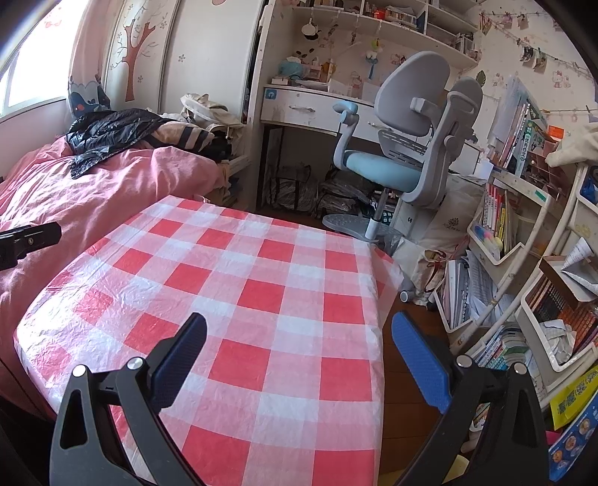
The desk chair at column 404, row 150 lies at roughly 63.5 cm from the camera.
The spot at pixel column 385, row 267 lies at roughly 45.5 cm from the camera.
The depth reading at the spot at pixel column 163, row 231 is 38.6 cm.
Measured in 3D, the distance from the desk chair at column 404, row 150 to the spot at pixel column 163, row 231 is 70.9 cm.
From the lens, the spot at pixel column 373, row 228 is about 94.3 cm away.
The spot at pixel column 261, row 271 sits 34.8 cm from the camera.
